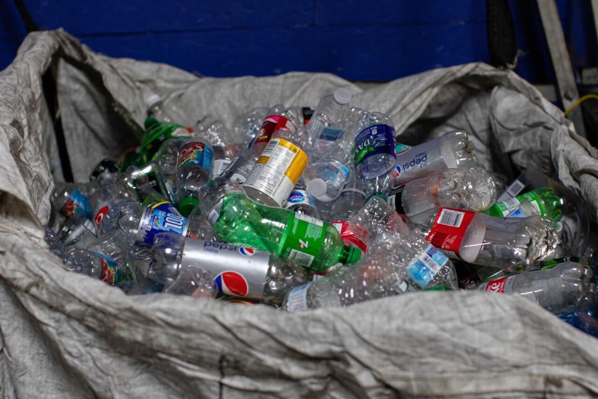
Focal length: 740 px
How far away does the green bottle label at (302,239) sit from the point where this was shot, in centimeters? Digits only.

131.3

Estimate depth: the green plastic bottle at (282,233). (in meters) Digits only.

1.365

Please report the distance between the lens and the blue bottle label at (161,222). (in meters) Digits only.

1.395

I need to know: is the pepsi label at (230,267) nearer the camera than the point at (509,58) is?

Yep.

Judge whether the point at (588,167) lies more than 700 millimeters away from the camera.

Yep.

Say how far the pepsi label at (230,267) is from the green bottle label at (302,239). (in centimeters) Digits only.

14.1

